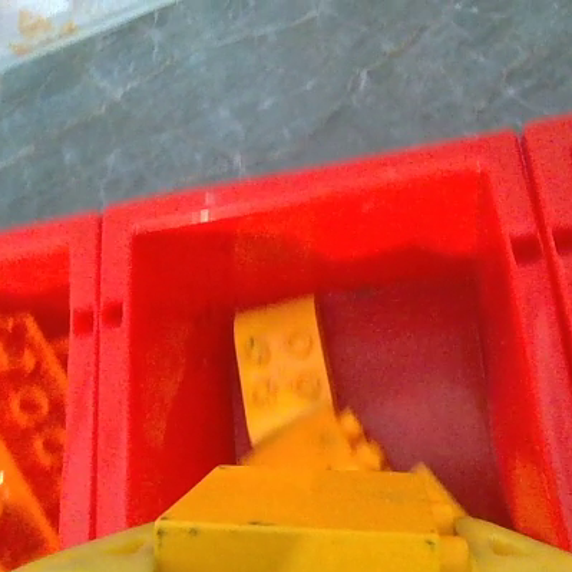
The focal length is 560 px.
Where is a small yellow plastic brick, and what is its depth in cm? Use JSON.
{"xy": [284, 380], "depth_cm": 20.0}
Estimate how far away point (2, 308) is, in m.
0.196
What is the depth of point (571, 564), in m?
0.075
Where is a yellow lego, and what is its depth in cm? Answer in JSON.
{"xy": [326, 437], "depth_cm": 18.7}
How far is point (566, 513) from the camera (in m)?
0.121
